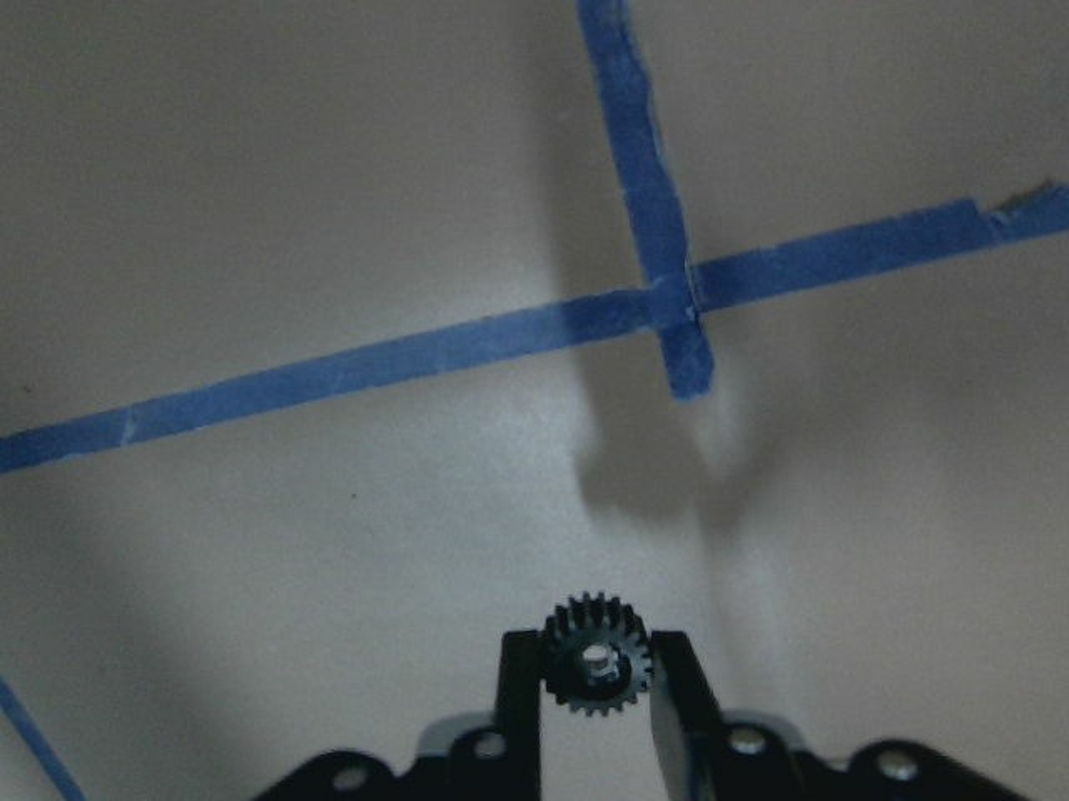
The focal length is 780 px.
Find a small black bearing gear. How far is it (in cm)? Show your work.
Position in the image: (595, 646)
Opposite edges: (593, 597), (599, 709)
Size in the image = sqrt((599 - 593)^2 + (709 - 597)^2) = 112 px
Real size ≈ 2.1 cm
Depth = focal length * real size / size in the image = 780 * 2.1 / 112 = 14.6 cm
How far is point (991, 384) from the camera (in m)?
0.15
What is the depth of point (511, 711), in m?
0.12
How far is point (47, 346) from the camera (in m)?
0.19
